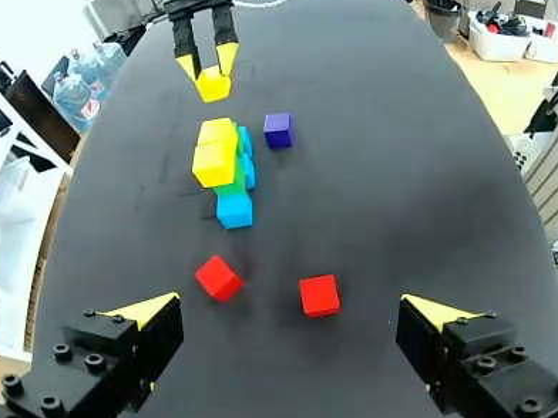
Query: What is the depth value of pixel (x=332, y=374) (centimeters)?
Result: 23.7
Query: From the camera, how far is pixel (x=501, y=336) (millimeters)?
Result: 60
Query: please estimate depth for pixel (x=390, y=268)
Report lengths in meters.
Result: 0.273
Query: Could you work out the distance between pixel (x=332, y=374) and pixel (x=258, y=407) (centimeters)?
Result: 7.5
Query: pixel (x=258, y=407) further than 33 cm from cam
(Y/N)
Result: N
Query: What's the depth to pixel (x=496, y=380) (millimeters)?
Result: 46
